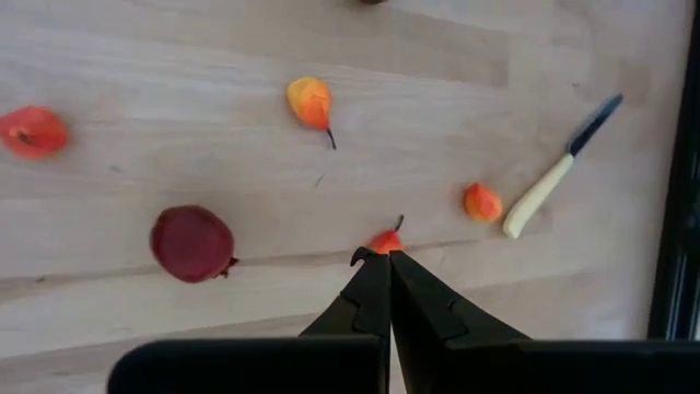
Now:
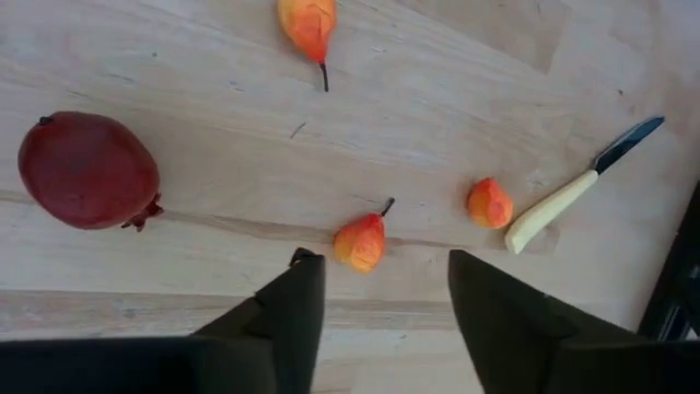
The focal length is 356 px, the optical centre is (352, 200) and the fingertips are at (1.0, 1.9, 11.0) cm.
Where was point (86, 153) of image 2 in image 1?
[190, 232]
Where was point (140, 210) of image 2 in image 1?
[226, 263]
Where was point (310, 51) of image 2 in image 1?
[317, 126]
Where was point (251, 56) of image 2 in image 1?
[276, 137]
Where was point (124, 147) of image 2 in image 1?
[208, 222]
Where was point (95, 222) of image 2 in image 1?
[202, 276]
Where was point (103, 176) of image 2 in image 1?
[201, 245]
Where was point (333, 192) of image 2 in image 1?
[354, 220]
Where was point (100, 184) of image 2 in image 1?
[201, 250]
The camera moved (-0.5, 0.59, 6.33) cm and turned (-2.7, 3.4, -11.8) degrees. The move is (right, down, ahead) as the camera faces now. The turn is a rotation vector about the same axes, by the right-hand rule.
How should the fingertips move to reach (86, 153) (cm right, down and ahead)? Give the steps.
Match in image 1: (190, 232)
Lens distortion: small
With the camera's turn undone = (190, 232) rotated by (2.7, -3.4, 11.8) degrees = (163, 179)
Disparity in x = 163 − 86 = 77 px
Pixels from centre = 163 − 352 = -189 px
Depth = (focal length × move right − pixels from centre × move ahead) / disparity = (356 × (-0.5) − (-189) × 6.33) / 77 = (-178 − (-1196.37)) / 77 = 1018.37 / 77 = 13.2 cm
Right of the camera = (x − centre x) × depth / focal length = (86 − 352) × 13.2 / 356 = -9.9 cm
Down from the camera = (y − centre y) × depth / focal length = (153 − 200) × 13.2 / 356 = -1.7 cm
Offset = (right, down, depth) − fingertips = (-9.9, -1.7, 13.2) − (1.0, 1.9, 11.0) = (-10.9, -3.6, 2.2) cm
Between the fingers? no
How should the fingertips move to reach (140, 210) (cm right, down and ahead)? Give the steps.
Match in image 1: (226, 263)
Lens distortion: small
With the camera's turn undone = (226, 263) rotated by (2.7, -3.4, 11.8) degrees = (194, 218)
Disparity in x = 194 − 140 = 54 px
Pixels from centre = 194 − 352 = -158 px
Depth = (focal length × move right − pixels from centre × move ahead) / disparity = (356 × (-0.5) − (-158) × 6.33) / 54 = (-178 − (-1000.14)) / 54 = 822.14 / 54 = 15.2 cm
Right of the camera ≈ -9.2 cm
Down from the camera ≈ 0.4 cm
Offset = (right, down, depth) − fingertips = (-9.2, 0.4, 15.2) − (1.0, 1.9, 11.0) = (-10.2, -1.5, 4.2) cm
Between the fingers? no
